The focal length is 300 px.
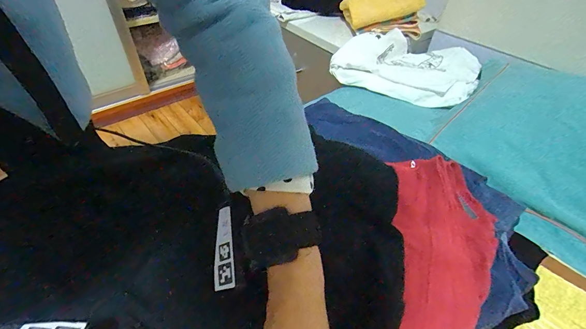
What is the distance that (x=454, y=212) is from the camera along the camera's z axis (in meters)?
0.319

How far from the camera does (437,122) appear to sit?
1.819ft

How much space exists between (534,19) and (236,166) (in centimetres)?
58.7

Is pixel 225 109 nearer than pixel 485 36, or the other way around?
pixel 225 109

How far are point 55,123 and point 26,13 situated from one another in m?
0.129

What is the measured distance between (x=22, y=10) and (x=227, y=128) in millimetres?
322

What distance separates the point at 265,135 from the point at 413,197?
7.91 inches

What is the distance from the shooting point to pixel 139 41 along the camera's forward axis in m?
1.408

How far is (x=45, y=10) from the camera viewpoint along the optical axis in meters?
0.370

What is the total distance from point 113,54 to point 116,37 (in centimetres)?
7.1

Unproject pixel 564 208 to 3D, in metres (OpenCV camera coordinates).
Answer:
(0.361, 0.058, 0.396)

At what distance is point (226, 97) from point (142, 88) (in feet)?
4.122

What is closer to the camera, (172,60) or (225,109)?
(225,109)

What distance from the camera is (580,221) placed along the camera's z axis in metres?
0.386

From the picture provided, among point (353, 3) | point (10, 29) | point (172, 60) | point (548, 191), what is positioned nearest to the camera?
point (10, 29)

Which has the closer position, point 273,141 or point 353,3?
point 273,141

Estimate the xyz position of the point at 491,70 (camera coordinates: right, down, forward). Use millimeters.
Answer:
(462, -220, 693)

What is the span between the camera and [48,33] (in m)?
0.373

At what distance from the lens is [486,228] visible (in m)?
0.305

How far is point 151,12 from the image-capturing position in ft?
4.041

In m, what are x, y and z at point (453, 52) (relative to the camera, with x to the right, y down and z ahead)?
(0.409, -0.286, 0.760)

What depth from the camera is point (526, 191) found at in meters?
0.427

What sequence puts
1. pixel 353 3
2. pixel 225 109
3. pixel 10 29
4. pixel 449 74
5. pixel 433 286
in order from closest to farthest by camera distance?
pixel 225 109 → pixel 433 286 → pixel 10 29 → pixel 449 74 → pixel 353 3
